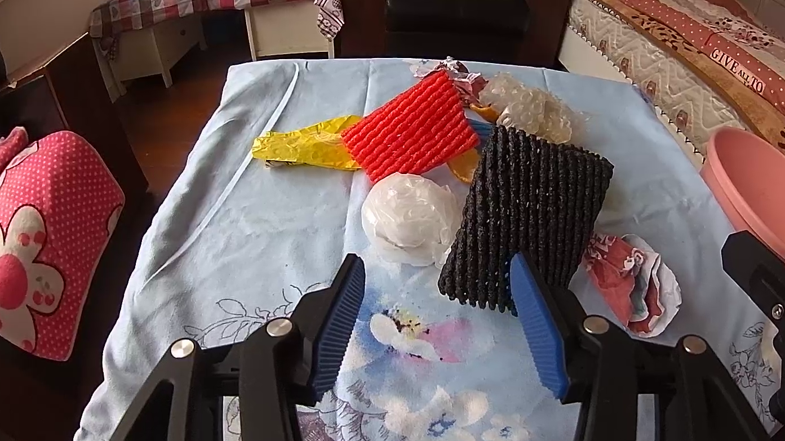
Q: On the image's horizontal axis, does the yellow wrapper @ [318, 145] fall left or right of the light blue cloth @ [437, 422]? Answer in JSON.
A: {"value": "left"}
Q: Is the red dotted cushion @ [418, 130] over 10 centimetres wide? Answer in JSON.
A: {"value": false}
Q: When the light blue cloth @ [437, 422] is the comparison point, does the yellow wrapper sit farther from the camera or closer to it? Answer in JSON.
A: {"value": "farther"}
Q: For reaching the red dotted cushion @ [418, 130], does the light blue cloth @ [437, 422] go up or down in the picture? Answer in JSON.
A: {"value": "up"}
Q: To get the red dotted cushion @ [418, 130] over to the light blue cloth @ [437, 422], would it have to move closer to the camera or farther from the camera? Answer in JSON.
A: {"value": "closer"}
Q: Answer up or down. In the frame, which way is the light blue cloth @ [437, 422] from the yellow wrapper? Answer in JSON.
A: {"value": "down"}
